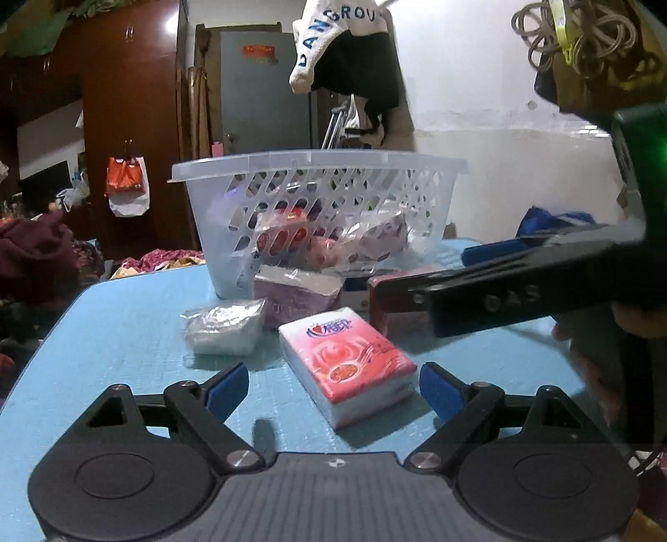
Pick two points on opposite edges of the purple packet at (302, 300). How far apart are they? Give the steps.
Actual size ≈ 6.0 cm
Endpoints: (253, 293), (333, 305)
Size in the image = √((333 − 253)² + (305 − 293)²) = 81 px
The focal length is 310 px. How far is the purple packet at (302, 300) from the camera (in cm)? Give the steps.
Depth = focal length × actual size / size in the image = 310 × 6.0 / 81 = 23.0 cm
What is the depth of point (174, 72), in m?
1.59
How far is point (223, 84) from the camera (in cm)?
200.6
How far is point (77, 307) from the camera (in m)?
0.27
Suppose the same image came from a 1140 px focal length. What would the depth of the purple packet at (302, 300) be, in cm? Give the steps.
Depth = focal length × actual size / size in the image = 1140 × 6.0 / 81 = 84.4 cm
